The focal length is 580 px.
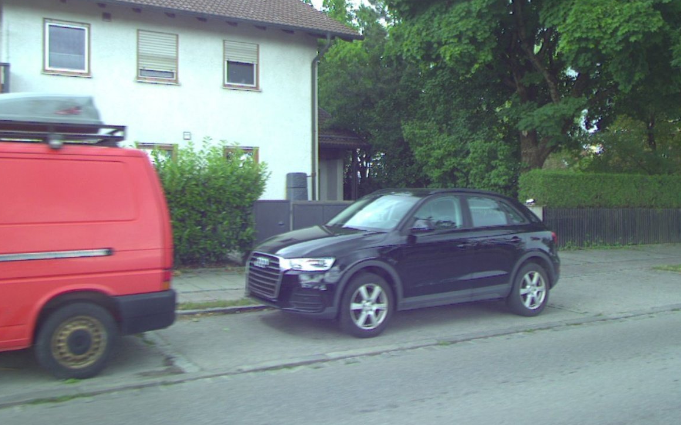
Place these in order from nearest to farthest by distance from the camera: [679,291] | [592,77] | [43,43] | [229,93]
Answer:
[679,291] < [43,43] < [229,93] < [592,77]

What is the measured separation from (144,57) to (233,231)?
19.6ft

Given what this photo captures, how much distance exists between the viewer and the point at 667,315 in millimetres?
7926

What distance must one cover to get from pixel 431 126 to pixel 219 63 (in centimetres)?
724

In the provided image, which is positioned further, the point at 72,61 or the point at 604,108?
the point at 604,108

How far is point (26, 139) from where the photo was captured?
465 centimetres

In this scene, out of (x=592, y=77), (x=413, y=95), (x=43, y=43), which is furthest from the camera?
(x=413, y=95)

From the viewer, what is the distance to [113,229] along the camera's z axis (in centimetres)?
473

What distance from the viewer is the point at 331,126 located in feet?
72.3

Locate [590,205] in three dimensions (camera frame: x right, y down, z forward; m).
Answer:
(6.77, -0.22, 16.52)

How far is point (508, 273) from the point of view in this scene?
760cm

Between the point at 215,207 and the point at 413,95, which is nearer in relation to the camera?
the point at 215,207

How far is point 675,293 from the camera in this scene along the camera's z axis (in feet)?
31.5

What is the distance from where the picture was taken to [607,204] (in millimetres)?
17099

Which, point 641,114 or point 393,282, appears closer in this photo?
point 393,282

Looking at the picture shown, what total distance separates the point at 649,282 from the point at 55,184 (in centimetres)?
972

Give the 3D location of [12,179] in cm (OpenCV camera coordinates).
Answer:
(-259, -25, 434)

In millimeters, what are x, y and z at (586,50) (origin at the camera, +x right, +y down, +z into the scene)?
(5611, -3588, 13688)

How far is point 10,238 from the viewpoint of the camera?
4.25 meters

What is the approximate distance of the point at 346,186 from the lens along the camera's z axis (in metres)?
26.3

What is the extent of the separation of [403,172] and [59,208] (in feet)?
53.5

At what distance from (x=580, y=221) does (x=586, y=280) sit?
6.33 meters

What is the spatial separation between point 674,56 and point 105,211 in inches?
453
